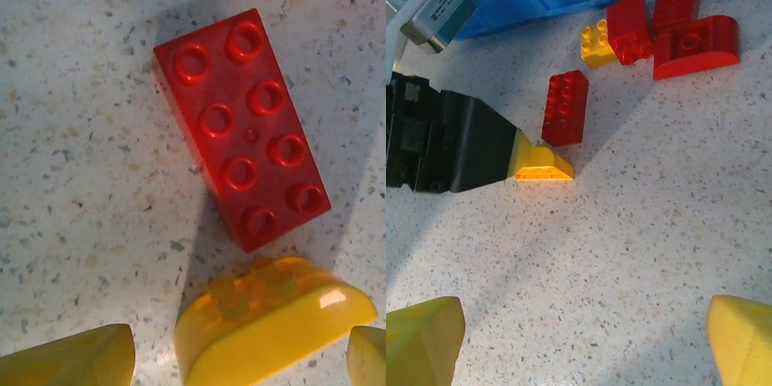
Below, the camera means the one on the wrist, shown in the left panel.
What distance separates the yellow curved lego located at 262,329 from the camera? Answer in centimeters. Approx. 9.8 cm.
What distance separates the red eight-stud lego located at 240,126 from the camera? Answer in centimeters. Approx. 9.8 cm.
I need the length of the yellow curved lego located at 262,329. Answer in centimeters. Approx. 5.4 cm.
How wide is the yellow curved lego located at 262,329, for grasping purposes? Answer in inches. Approx. 1.3 in.
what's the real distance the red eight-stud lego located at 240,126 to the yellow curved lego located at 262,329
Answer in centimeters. Approx. 5.7 cm.
